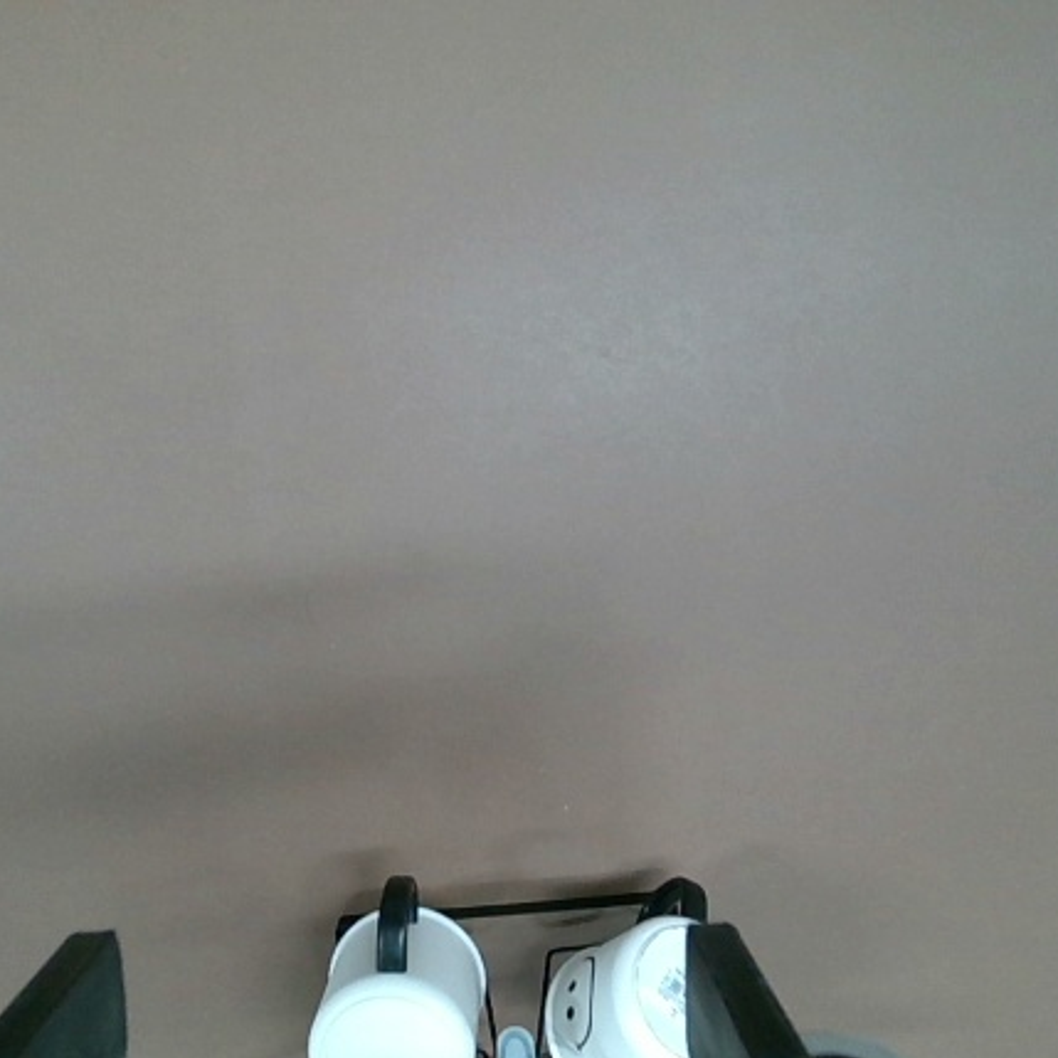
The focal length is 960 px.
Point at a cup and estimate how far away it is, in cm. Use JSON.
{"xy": [395, 1024], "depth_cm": 48.1}
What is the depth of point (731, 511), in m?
0.586
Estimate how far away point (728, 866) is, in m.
0.624
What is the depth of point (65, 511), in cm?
59.7
